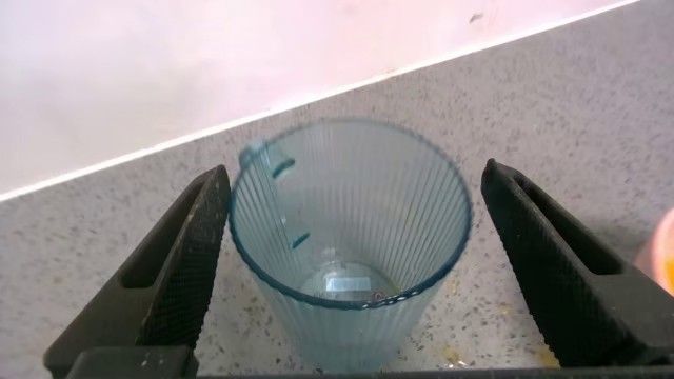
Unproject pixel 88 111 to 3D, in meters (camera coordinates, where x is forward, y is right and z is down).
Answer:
(0.253, -0.182, -0.058)

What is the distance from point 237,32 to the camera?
267 mm

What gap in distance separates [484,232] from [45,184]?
0.34m

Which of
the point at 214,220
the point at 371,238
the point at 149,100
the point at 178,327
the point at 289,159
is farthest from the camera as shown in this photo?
the point at 149,100

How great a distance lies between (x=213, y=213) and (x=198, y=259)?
18 mm

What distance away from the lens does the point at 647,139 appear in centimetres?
28.4

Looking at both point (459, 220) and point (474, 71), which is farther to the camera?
point (474, 71)

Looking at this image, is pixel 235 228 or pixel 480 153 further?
pixel 480 153

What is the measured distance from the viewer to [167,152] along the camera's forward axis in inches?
11.53

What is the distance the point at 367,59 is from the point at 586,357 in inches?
12.51

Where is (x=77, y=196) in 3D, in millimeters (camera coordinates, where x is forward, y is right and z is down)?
(265, -199, 6)

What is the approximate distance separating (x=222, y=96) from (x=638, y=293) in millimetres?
295

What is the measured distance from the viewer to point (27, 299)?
212mm

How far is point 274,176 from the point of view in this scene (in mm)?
143

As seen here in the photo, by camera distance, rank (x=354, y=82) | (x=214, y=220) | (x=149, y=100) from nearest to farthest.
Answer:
(x=214, y=220), (x=149, y=100), (x=354, y=82)

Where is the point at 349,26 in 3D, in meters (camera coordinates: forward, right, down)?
(0.310, 0.017, -0.148)

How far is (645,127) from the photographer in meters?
0.29

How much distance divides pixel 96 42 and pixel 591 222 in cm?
36.0

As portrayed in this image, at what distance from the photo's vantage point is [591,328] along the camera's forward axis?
0.07 meters

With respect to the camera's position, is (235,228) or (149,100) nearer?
(235,228)

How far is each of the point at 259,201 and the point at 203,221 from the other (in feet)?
0.14

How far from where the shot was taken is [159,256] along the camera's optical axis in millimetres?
82

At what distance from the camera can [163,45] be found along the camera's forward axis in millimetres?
249
